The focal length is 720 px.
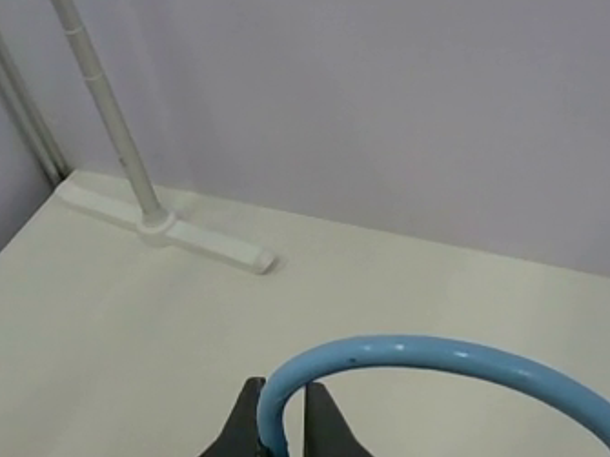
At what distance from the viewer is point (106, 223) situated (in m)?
1.015

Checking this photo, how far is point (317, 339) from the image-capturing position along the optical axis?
2.670ft

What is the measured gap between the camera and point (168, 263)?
93.9cm

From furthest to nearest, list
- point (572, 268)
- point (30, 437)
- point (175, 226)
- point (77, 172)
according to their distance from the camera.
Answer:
1. point (77, 172)
2. point (175, 226)
3. point (572, 268)
4. point (30, 437)

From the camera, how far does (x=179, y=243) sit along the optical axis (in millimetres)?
953

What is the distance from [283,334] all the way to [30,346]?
0.320 m

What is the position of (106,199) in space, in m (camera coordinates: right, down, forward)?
(-0.285, -0.041, 1.030)

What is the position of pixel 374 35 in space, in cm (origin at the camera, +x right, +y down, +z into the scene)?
(6.8, -18.8, 72.6)

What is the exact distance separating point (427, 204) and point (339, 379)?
0.777ft

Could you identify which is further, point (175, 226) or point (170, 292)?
point (175, 226)

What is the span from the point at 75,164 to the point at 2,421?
1.446ft

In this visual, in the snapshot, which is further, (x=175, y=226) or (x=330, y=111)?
(x=175, y=226)

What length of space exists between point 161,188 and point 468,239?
0.451m

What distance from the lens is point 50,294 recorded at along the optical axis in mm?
929

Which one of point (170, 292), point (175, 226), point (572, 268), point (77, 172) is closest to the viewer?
point (572, 268)

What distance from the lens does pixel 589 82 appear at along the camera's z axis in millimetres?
666

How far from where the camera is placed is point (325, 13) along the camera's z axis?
2.396 ft

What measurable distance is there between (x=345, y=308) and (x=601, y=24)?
400 mm

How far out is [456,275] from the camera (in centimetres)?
85.2

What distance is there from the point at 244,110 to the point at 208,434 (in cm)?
38.2

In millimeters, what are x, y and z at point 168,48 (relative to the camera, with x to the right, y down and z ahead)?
(-159, -208, 852)

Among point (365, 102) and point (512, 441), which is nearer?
point (512, 441)

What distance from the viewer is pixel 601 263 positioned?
0.806 m
